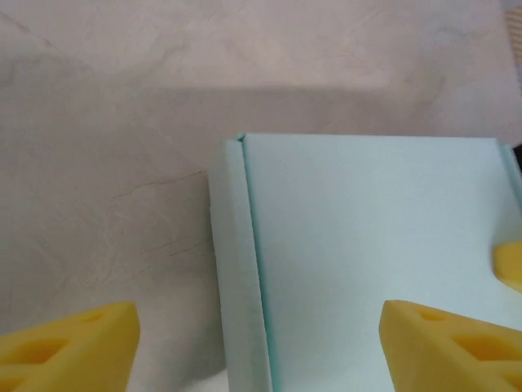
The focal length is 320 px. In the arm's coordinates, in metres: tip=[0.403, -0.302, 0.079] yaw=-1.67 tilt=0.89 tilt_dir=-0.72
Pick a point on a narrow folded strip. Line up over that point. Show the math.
Narrow folded strip: at (232, 262)
Where the gripper would land: (229, 313)
Offset right in the picture ≈ 0.004 m
Offset up in the picture ≈ 0.017 m
Picture right, in the arm's axes = (cos(yaw), sin(yaw)) = (cos(-1.67), sin(-1.67)) = (-0.099, -0.995)
Picture up, in the arm's axes = (-sin(yaw), cos(yaw)) = (0.995, -0.099)
Move = offset right × picture right + offset up × picture up = 0.004 × (-0.099, -0.995) + 0.017 × (0.995, -0.099) = (0.017, -0.006) m
New position = tip + move = (0.403, -0.302) + (0.017, -0.006) = (0.420, -0.308) m
Length of the move = √(0.017² + (-0.006)²) = 0.018 m
Lined up before the move (within 0.02 m)? 0.018 < 0.02, so yes
